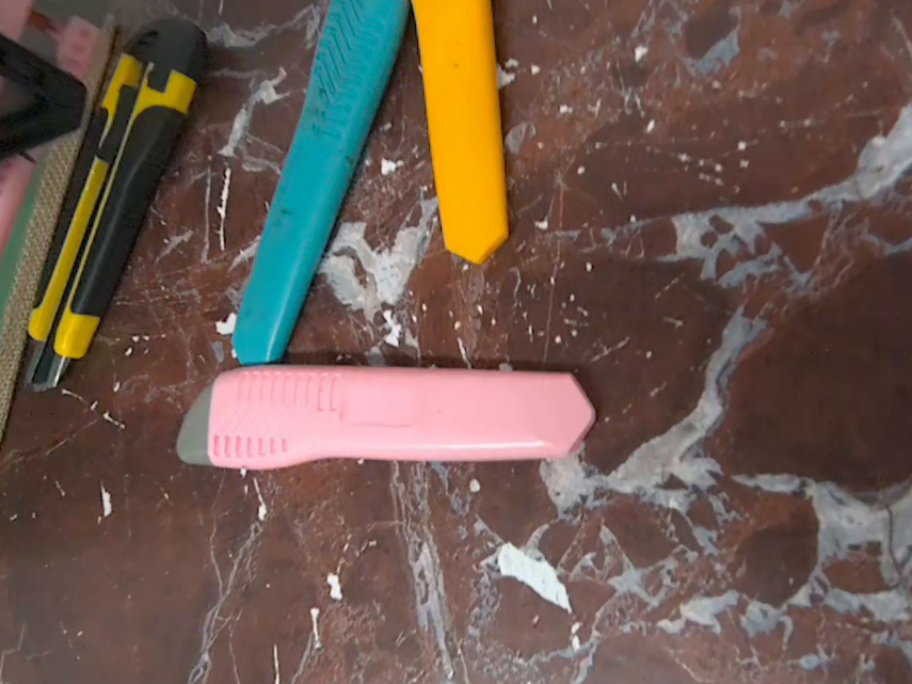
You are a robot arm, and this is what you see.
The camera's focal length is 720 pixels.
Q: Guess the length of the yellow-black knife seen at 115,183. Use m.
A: At its longest, the yellow-black knife seen at 115,183 measures roughly 0.157 m.
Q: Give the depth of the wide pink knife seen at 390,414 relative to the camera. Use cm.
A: The depth of the wide pink knife seen at 390,414 is 23.9 cm.
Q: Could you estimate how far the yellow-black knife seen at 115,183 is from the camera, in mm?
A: The range from the camera to the yellow-black knife seen at 115,183 is 302 mm.
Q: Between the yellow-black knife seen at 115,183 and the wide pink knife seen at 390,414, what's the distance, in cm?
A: Going straight from the yellow-black knife seen at 115,183 to the wide pink knife seen at 390,414 covers 16.4 cm.
